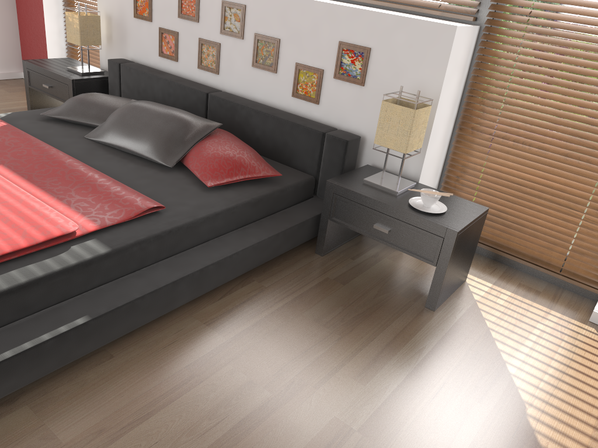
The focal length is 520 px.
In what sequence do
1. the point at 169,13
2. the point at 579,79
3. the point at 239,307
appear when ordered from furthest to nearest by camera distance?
the point at 169,13 → the point at 579,79 → the point at 239,307

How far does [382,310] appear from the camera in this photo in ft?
7.79

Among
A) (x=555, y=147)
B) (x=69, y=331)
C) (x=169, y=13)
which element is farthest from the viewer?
(x=169, y=13)

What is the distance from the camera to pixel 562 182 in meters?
2.59

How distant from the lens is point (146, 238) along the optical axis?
2.09 meters

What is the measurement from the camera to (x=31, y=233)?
1.91 m

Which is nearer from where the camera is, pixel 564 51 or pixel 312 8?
pixel 564 51

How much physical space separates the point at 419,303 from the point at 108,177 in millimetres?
1603

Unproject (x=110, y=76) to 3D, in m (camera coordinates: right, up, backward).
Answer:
(-1.41, 1.11, -3.87)

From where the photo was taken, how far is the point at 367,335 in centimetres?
220

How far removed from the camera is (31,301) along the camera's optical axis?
175cm

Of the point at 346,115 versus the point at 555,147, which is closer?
the point at 555,147

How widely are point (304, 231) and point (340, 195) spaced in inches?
11.3

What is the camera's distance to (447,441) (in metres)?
1.74

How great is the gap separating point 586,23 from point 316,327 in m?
1.82

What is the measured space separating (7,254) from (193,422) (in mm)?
874

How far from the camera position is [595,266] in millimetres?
2599

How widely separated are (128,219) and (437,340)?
1.41m

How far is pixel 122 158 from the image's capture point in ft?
9.19

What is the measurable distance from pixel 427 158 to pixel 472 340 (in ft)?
3.25

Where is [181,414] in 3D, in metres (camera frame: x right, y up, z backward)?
(-0.39, -0.63, -1.70)

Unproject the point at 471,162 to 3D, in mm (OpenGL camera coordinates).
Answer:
(946, 338, -2838)

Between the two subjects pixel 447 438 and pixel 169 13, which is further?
pixel 169 13
